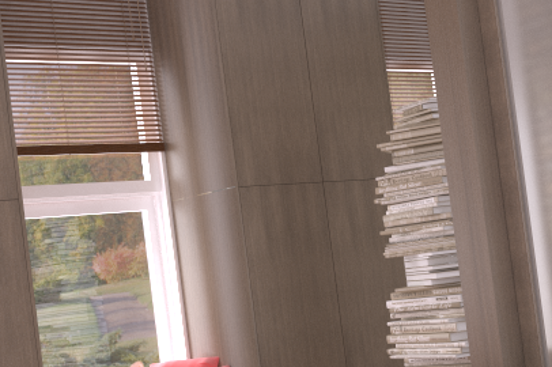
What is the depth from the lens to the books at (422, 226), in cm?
627.1
